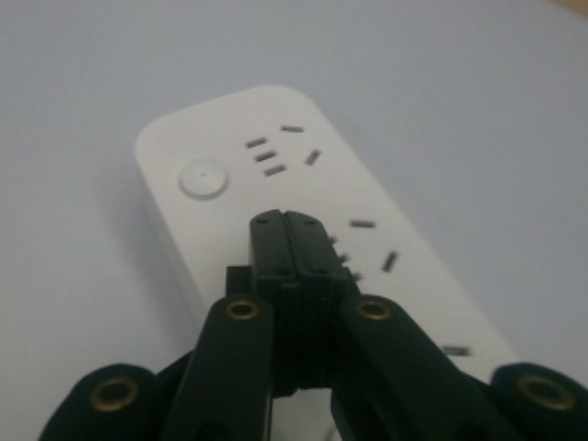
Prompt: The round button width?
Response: 0.015 meters

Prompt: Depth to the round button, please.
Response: 0.125 meters

